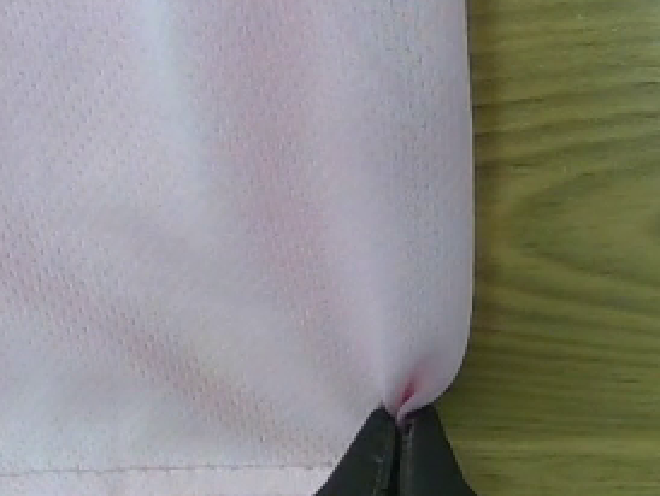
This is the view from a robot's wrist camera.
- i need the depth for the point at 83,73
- 12.1 centimeters
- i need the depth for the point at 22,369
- 15.0 centimeters
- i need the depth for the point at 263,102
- 11.8 centimeters
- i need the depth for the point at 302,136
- 11.9 centimeters
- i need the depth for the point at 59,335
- 14.5 centimeters
